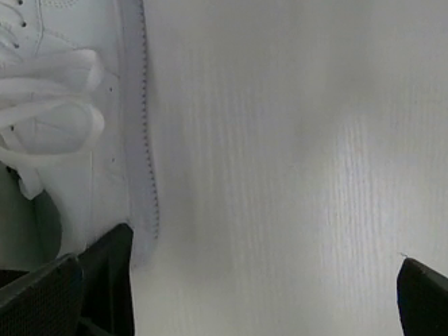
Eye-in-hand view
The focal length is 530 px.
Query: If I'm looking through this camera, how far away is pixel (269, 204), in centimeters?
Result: 35cm
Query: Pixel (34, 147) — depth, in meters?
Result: 0.29m
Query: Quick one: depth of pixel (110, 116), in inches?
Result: 13in
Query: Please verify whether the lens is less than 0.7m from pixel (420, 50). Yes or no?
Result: yes
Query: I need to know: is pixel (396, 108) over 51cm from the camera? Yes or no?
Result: no
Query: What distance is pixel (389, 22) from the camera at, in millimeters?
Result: 303mm
